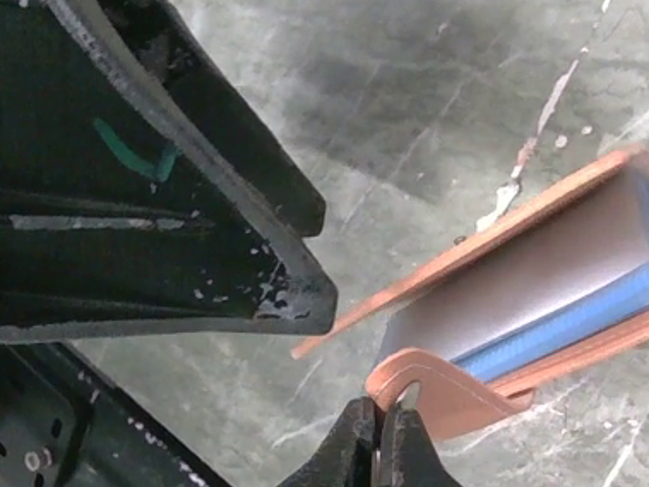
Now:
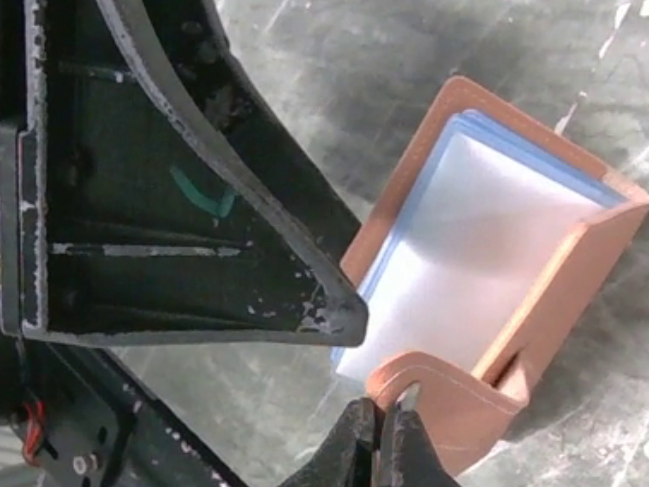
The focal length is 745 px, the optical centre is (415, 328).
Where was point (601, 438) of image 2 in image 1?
[607, 411]
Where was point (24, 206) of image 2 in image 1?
moved
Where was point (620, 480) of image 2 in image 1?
[627, 455]
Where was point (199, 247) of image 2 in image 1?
moved
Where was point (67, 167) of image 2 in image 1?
moved
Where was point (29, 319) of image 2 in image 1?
moved
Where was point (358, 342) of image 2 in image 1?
moved
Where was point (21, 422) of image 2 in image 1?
out of view
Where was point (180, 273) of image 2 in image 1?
moved
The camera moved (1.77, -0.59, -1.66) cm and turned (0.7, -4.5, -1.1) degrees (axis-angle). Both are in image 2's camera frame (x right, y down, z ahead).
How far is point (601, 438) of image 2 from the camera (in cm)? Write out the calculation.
Same point in image 1: (607, 411)
Lens distortion: small
Corrected for the turn = (607, 411) rotated by (-0.7, 4.5, 1.1) degrees = (669, 427)
Disparity in x = 669 − 601 = 68 px
Pixels from centre = 669 − 415 = 254 px
Depth = (focal length × move right − pixels from centre × move ahead) / disparity = (745 × 1.77 − 254 × (-1.66)) / 68 = (1318.65 − (-421.64)) / 68 = 1740.29 / 68 = 25.6 cm
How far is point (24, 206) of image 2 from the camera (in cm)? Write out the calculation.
Same point in image 1: it moved, so can't triangulate
Estimated depth ≈ 16.5 cm
